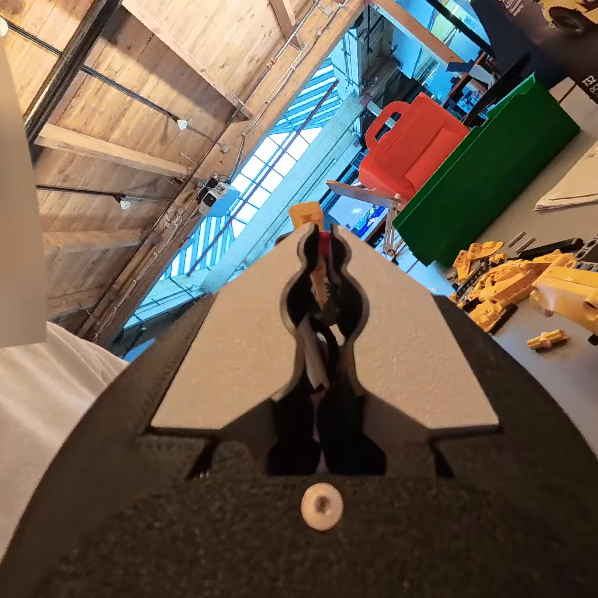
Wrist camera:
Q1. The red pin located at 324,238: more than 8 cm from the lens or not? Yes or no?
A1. Yes.

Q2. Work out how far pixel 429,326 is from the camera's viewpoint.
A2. 8.4 cm.

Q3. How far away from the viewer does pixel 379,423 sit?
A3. 7.1 cm.

